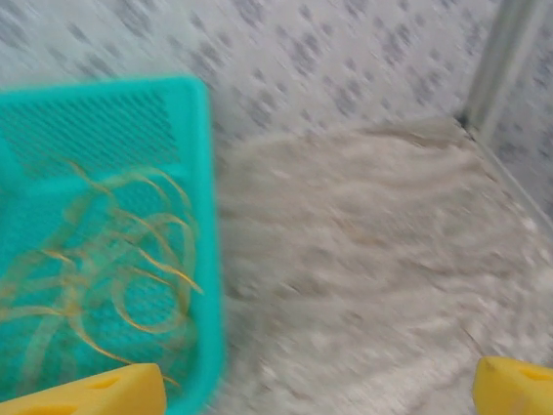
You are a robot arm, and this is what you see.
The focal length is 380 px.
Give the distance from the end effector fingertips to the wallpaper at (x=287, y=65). 43.3 cm
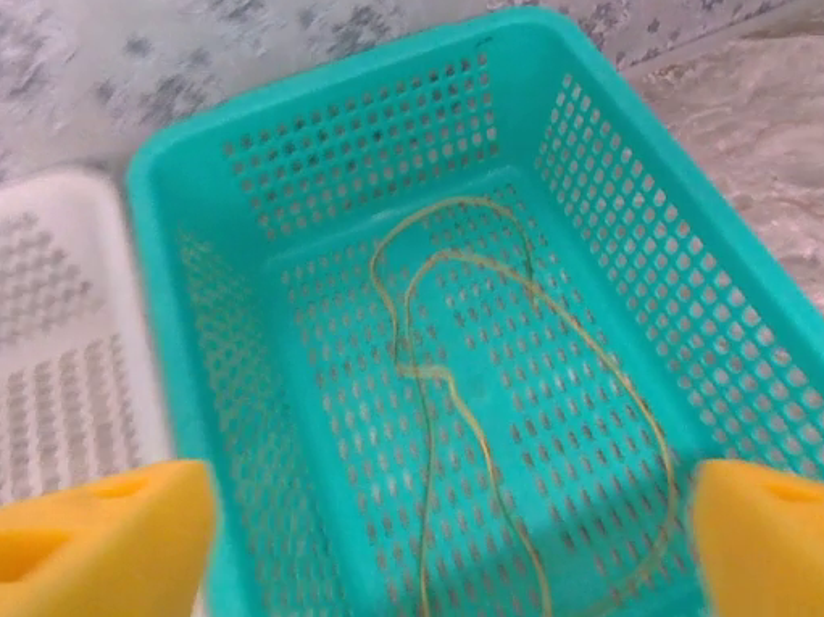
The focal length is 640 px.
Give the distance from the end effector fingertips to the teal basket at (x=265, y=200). 32.4 cm
